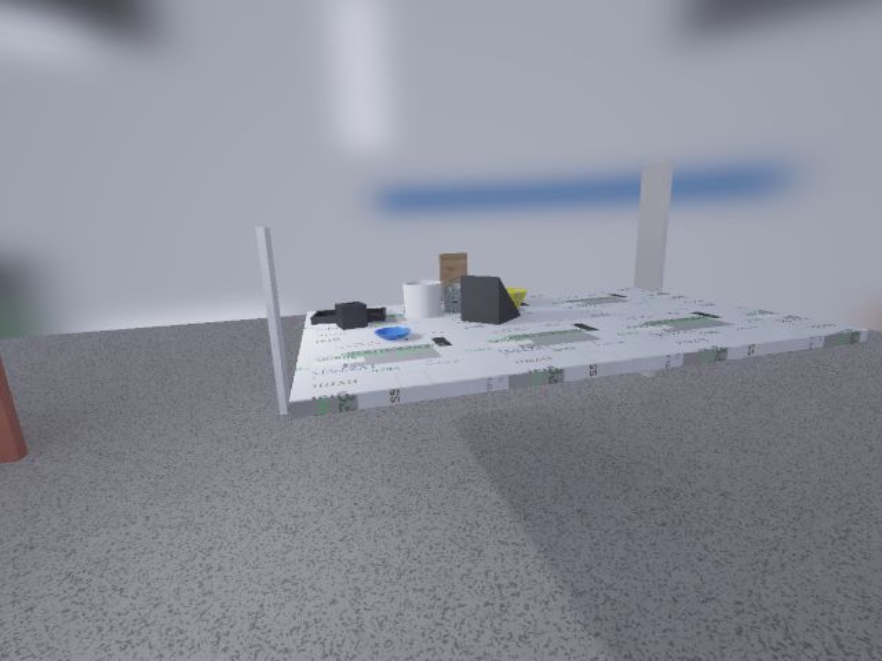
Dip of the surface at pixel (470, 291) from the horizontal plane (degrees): 90 deg
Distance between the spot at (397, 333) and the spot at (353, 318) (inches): 6.1 inches
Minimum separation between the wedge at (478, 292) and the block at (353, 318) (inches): 10.1 inches
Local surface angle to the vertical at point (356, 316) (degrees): 0 deg
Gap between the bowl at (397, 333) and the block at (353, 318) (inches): 4.3 inches
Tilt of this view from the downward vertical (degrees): 76 deg
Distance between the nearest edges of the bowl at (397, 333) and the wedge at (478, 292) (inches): 7.7 inches
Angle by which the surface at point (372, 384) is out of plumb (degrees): 89 deg
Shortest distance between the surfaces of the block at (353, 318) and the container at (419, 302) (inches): 5.5 inches
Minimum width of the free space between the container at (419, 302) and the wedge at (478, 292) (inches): 3.6 inches
